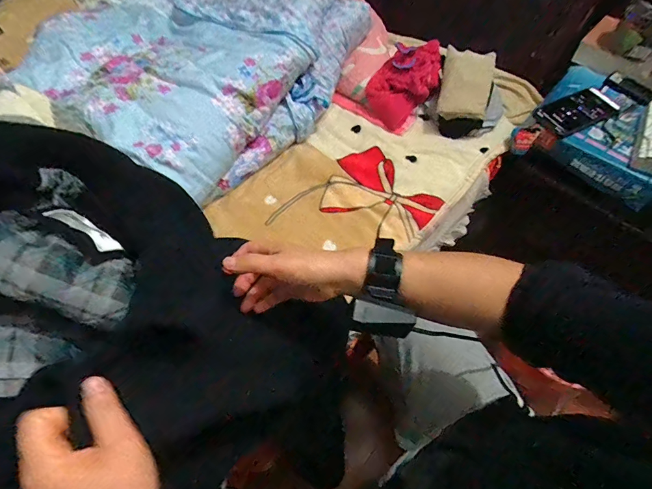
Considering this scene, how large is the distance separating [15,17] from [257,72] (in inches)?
33.20

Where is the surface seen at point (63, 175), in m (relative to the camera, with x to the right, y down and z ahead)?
(-0.313, -0.083, 0.477)

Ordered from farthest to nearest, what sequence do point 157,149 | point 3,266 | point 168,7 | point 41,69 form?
1. point 168,7
2. point 41,69
3. point 157,149
4. point 3,266

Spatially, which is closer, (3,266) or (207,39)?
(3,266)

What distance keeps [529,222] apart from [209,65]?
2.429 feet

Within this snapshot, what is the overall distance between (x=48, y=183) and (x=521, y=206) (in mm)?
847

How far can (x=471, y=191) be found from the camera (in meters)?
0.78

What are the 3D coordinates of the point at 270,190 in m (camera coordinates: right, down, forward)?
(-0.103, -0.102, 0.730)

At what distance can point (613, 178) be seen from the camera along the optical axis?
2.121ft

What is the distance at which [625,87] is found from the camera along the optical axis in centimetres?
71.9

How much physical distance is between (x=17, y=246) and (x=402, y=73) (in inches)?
26.93

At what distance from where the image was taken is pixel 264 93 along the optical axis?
67.9 cm

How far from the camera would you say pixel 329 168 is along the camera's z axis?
29.80 inches

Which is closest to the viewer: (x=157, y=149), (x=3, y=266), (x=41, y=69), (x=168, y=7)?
(x=3, y=266)

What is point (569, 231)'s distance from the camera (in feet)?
2.62

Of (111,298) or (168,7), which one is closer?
(111,298)

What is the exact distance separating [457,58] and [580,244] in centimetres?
47.3

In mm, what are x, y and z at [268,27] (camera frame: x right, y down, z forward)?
(-103, -393, 699)

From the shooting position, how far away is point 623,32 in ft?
2.35

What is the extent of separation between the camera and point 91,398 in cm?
29.8

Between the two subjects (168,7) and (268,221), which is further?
(168,7)

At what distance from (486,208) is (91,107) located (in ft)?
2.67

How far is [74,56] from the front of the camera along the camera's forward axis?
0.71m
